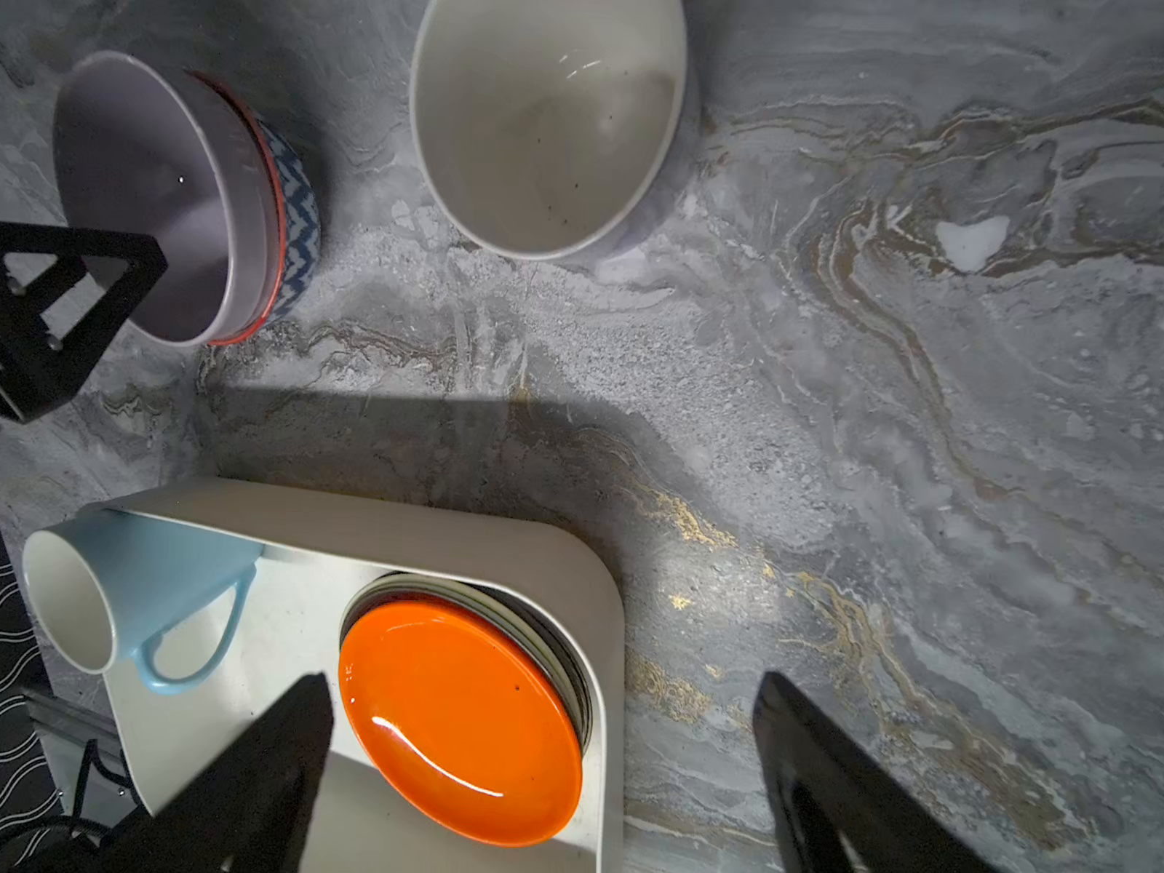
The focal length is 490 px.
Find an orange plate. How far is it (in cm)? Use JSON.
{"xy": [456, 714], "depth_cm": 28.2}
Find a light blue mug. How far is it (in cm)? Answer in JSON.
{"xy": [121, 574], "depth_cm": 26.8}
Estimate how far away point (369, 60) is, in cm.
25.0
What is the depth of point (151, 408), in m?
0.38
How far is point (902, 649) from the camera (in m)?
0.22
